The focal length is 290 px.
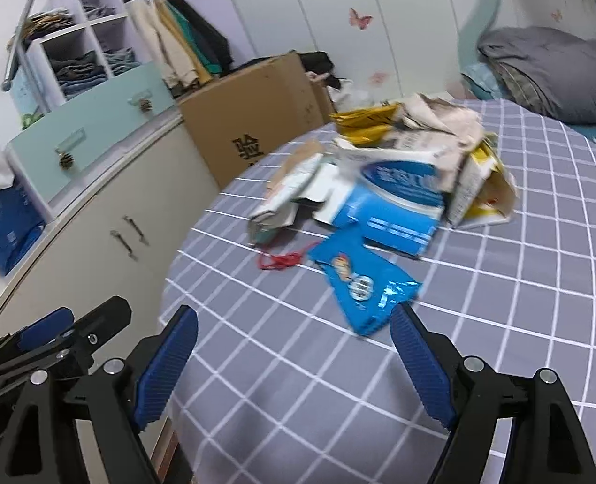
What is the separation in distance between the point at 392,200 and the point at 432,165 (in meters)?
0.060

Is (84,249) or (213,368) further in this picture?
(84,249)

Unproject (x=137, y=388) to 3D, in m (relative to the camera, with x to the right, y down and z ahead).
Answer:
(-0.044, 0.041, 0.064)

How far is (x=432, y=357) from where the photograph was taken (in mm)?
77

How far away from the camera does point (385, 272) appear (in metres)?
0.194

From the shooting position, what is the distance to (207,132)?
3.382 feet

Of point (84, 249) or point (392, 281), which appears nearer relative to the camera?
point (392, 281)

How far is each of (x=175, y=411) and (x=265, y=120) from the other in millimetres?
955

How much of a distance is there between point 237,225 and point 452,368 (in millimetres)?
296

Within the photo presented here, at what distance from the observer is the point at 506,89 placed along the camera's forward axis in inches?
32.70

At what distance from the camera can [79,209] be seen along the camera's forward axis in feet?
2.081

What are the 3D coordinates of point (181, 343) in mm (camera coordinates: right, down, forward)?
(-42, 37, 95)

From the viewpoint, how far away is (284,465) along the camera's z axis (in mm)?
129

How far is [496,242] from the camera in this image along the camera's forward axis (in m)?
0.187

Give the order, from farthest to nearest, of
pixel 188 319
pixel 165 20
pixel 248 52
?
1. pixel 248 52
2. pixel 165 20
3. pixel 188 319

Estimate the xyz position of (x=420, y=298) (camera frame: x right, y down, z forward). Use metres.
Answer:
(0.084, 0.039, 0.184)

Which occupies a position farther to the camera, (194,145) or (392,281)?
(194,145)

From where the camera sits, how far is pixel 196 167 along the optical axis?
1.105m

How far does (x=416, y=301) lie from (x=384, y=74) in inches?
60.41

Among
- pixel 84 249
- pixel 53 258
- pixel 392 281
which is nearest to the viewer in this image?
pixel 392 281

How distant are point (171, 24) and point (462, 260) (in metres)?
1.401

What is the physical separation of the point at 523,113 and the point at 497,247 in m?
0.291

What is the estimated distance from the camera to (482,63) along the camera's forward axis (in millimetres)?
1038
